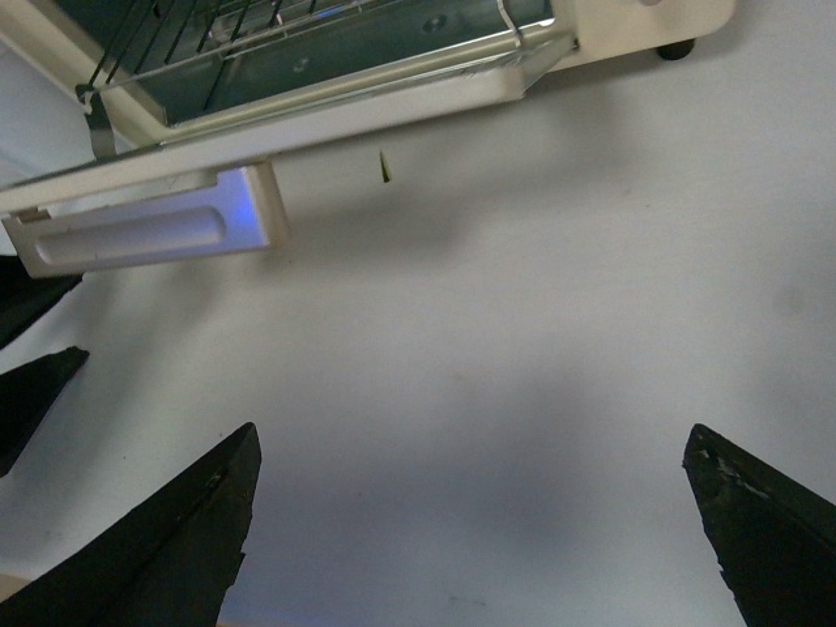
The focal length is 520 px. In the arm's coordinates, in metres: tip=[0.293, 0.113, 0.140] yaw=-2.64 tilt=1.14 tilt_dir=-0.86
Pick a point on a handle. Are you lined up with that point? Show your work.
Handle: at (157, 237)
Where the gripper would land if it went straight down: (566, 535)
Gap right in the picture: about -0.126 m
Gap up in the picture: about 0.101 m
Picture right, in the arm's axes = (cos(yaw), sin(yaw)) = (cos(-2.64), sin(-2.64)) = (-0.877, -0.481)
Picture up, in the arm's axes = (-sin(yaw), cos(yaw)) = (0.481, -0.877)
Move = gap right * picture right + gap up * picture up = -0.126 * (-0.877, -0.481) + 0.101 * (0.481, -0.877) = (0.159, -0.028) m
Goal = tip + move = (0.293, 0.113) + (0.159, -0.028) = (0.452, 0.085) m
Distance to move = sqrt(0.159^2 + (-0.028)^2) = 0.161 m
Lined up (within 0.02 m)? 0.161 >= 0.02, so no
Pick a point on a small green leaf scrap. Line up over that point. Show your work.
Small green leaf scrap: at (385, 170)
Where the gripper would land if it went straight down: (566, 535)
Gap right in the picture: about -0.074 m
Gap up in the picture: about 0.206 m
Picture right, in the arm's axes = (cos(yaw), sin(yaw)) = (cos(-2.64), sin(-2.64)) = (-0.877, -0.481)
Picture up, in the arm's axes = (-sin(yaw), cos(yaw)) = (0.481, -0.877)
Move = gap right * picture right + gap up * picture up = -0.074 * (-0.877, -0.481) + 0.206 * (0.481, -0.877) = (0.164, -0.145) m
Goal = tip + move = (0.293, 0.113) + (0.164, -0.145) = (0.457, -0.032) m
Distance to move = sqrt(0.164^2 + (-0.145)^2) = 0.219 m
Lined up already (within 0.02 m)? 0.219 >= 0.02, so no
